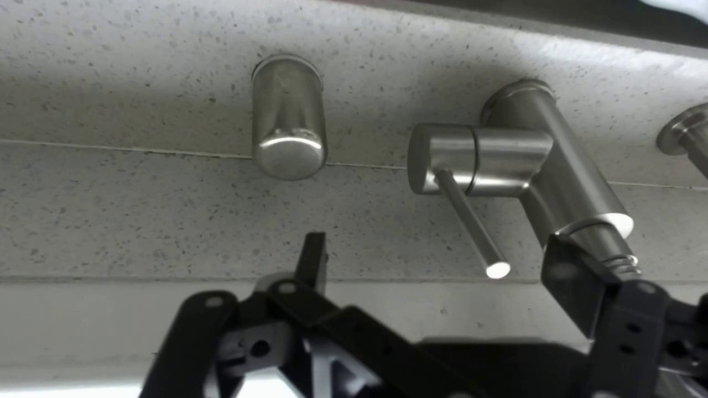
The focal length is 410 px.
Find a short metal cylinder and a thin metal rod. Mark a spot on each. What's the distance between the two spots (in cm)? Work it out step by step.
Short metal cylinder: at (290, 122), depth ≈ 21.9 cm
Thin metal rod: at (469, 221), depth ≈ 19.6 cm
Gap across the image ≈ 10.5 cm
Depth gap = 21.9 − 19.6 = 2.3 cm
Total distance = √(gap across the image² + depth gap²) = √(10.5² + 2.3²) = 10.7 cm
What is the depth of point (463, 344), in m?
0.094
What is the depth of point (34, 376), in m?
0.182
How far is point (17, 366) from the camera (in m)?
0.186
